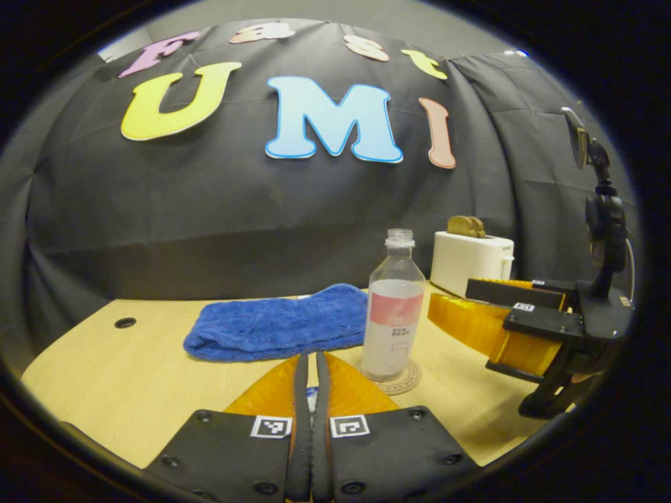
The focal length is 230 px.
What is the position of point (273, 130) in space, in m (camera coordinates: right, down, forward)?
(-0.149, -0.358, 0.483)

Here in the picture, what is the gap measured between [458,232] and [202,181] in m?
0.654

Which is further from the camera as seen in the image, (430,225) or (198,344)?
(430,225)

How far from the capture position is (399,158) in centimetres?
59.6

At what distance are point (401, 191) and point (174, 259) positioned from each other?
0.659m

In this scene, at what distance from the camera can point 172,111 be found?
14.25 inches

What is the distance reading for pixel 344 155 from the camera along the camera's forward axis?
1.817 ft

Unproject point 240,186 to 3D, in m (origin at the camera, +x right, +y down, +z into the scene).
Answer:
(-0.224, -0.179, 0.483)

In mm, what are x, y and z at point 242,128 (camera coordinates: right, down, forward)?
(-226, -362, 457)

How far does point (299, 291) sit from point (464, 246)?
44.0 centimetres

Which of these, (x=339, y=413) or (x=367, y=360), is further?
(x=367, y=360)

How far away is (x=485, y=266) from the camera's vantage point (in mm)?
413

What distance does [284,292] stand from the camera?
567 mm

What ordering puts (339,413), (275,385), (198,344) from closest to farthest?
1. (339,413)
2. (275,385)
3. (198,344)

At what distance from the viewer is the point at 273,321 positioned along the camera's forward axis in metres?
0.353

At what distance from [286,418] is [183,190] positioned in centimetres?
56.5

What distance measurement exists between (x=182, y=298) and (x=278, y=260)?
11.45 inches

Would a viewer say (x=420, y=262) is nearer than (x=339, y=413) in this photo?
No

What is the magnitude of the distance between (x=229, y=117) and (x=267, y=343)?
1.979ft

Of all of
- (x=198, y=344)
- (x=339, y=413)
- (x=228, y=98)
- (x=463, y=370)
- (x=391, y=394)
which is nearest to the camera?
(x=339, y=413)

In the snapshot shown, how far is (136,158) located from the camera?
0.358 metres

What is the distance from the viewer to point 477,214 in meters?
0.721

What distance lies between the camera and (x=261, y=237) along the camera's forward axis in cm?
51.9
